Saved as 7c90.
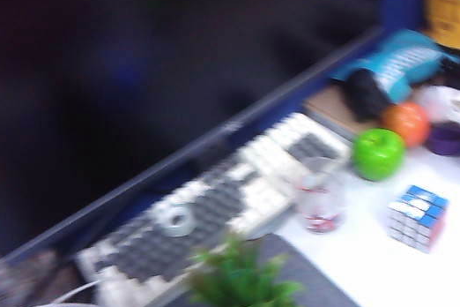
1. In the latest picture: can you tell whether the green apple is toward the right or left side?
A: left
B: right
B
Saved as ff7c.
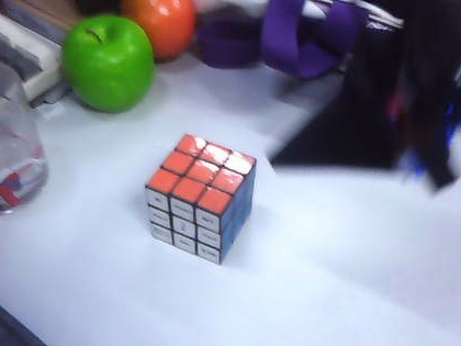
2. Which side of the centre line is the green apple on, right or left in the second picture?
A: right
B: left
B
